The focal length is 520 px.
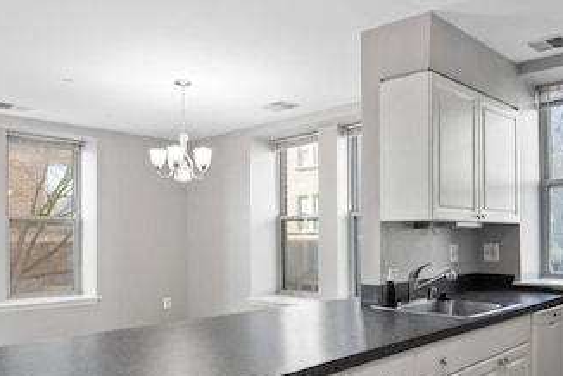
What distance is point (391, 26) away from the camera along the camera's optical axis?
2.96m

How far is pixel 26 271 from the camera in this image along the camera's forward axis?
540 centimetres

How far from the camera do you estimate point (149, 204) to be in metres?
6.05

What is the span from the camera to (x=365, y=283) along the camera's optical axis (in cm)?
284

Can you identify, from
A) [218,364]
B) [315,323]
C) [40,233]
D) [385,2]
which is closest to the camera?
[218,364]

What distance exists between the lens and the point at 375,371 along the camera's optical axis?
5.77 ft

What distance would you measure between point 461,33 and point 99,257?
4.21 metres

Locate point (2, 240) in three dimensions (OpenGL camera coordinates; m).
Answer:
(-2.59, -0.51, -5.10)

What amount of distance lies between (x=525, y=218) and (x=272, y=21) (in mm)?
2122

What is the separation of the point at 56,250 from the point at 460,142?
442 cm

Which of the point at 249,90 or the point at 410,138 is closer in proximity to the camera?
the point at 410,138

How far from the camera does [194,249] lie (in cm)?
625

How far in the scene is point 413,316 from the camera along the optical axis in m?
2.39

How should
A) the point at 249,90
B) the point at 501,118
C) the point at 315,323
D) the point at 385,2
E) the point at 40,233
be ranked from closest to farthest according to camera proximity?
the point at 315,323 < the point at 385,2 < the point at 501,118 < the point at 249,90 < the point at 40,233

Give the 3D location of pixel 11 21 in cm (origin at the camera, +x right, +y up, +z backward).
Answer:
(-145, 89, -305)

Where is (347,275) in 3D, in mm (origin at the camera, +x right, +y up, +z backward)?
(641, -836, -4894)

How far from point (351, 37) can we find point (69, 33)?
1633 mm

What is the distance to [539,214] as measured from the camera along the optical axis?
3628 millimetres

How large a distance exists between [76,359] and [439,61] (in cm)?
225

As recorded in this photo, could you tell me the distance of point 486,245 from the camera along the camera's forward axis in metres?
3.61

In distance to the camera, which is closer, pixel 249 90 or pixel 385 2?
pixel 385 2

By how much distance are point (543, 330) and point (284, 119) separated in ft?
10.6

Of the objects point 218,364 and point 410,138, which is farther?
point 410,138
